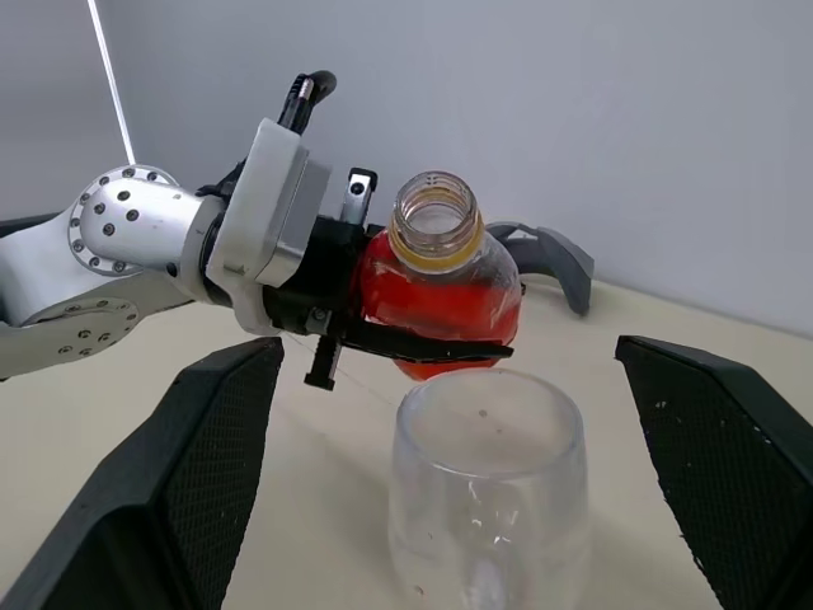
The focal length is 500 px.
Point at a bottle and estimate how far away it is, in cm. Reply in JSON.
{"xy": [438, 278], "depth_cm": 19.3}
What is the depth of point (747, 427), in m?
0.07
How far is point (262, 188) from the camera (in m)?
0.16
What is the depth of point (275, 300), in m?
0.21
